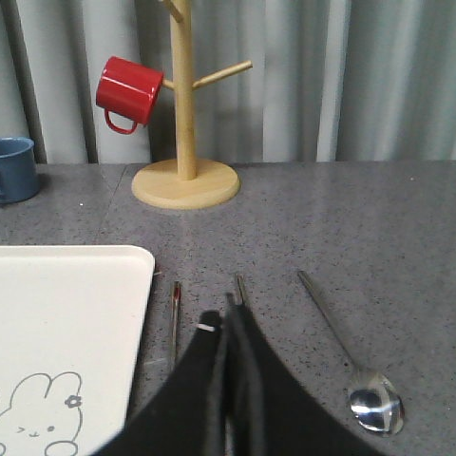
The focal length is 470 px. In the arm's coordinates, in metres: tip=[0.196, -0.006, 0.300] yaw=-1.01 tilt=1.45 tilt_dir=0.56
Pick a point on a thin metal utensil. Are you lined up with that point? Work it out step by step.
Thin metal utensil: at (175, 314)
Going straight down, the gripper lands: below the picture
Offset right in the picture ≈ -0.054 m
Offset up in the picture ≈ 0.238 m
Picture right, in the arm's axes = (cos(yaw), sin(yaw)) = (cos(-1.01), sin(-1.01)) = (0.532, -0.847)
Picture up, in the arm's axes = (-sin(yaw), cos(yaw)) = (0.847, 0.532)
Move = offset right × picture right + offset up × picture up = -0.054 × (0.532, -0.847) + 0.238 × (0.847, 0.532) = (0.173, 0.172) m
Target = tip + move = (0.196, -0.006) + (0.173, 0.172) = (0.369, 0.166) m
Length of the move = √(0.173² + 0.172²) = 0.244 m
Lined up (within 0.02 m)? 0.244 ≥ 0.02, so no
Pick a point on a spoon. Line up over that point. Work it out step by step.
Spoon: at (375, 405)
Going straight down, the gripper lands: below the picture
Offset right in the picture ≈ 0.095 m
Offset up in the picture ≈ 0.146 m
Picture right, in the arm's axes = (cos(yaw), sin(yaw)) = (cos(-1.01), sin(-1.01)) = (0.532, -0.847)
Picture up, in the arm's axes = (-sin(yaw), cos(yaw)) = (0.847, 0.532)
Move = offset right × picture right + offset up × picture up = 0.095 × (0.532, -0.847) + 0.146 × (0.847, 0.532) = (0.174, -0.003) m
Target = tip + move = (0.196, -0.006) + (0.174, -0.003) = (0.370, -0.009) m
Length of the move = √(0.174² + (-0.003)²) = 0.174 m
Lined up before the move (within 0.02 m)? 0.174 ≥ 0.02, so no
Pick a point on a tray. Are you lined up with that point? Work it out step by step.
Tray: at (23, 324)
Going straight down, the gripper lands: below the picture
Offset right in the picture ≈ -0.183 m
Offset up in the picture ≈ 0.228 m
Picture right, in the arm's axes = (cos(yaw), sin(yaw)) = (cos(-1.01), sin(-1.01)) = (0.532, -0.847)
Picture up, in the arm's axes = (-sin(yaw), cos(yaw)) = (0.847, 0.532)
Move = offset right × picture right + offset up × picture up = -0.183 × (0.532, -0.847) + 0.228 × (0.847, 0.532) = (0.096, 0.276) m
Target = tip + move = (0.196, -0.006) + (0.096, 0.276) = (0.292, 0.270) m
Length of the move = √(0.096² + 0.276²) = 0.292 m
Lined up (within 0.02 m)? 0.292 ≥ 0.02, so no
